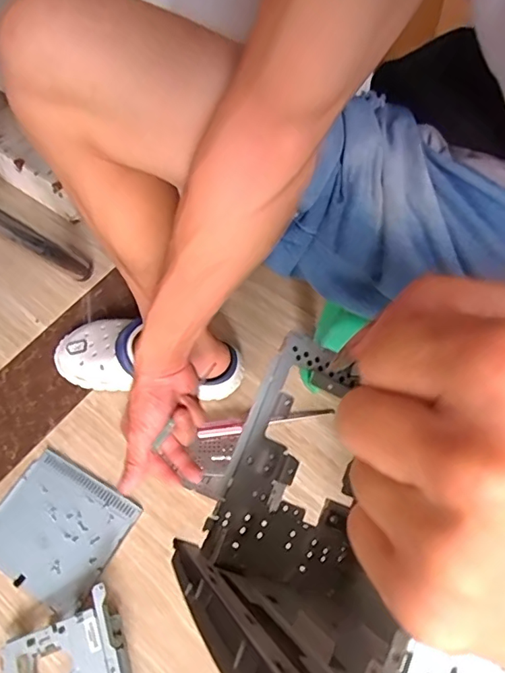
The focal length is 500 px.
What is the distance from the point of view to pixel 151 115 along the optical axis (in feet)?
1.255

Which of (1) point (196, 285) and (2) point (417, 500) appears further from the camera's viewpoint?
(1) point (196, 285)

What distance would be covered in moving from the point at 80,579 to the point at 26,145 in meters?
0.705

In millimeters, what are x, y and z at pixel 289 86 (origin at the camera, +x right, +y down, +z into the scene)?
(21, -147, 298)

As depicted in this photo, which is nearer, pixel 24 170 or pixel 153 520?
pixel 153 520

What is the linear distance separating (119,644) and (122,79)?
0.578 meters

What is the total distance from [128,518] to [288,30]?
574 mm

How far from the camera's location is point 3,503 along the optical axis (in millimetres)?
650

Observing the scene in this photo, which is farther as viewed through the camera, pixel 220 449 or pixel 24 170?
pixel 24 170

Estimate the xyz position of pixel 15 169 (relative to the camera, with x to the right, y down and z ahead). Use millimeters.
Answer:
(-424, -299, 882)

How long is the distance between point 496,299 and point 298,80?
0.205 meters

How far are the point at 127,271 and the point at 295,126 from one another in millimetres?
289

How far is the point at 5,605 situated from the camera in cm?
58.8

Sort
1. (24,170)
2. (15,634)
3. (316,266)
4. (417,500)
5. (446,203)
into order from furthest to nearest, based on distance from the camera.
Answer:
(24,170), (15,634), (316,266), (446,203), (417,500)

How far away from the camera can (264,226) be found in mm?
386

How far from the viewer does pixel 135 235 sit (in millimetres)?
507

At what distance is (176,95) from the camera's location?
380 millimetres

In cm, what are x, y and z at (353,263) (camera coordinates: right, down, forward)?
(9.1, -6.6, 45.6)

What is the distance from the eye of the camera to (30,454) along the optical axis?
0.685 metres

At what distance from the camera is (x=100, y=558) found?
0.617 metres

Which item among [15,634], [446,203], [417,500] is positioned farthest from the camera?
[15,634]

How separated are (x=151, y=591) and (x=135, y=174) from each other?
48.5cm

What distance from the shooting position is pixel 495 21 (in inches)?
9.83
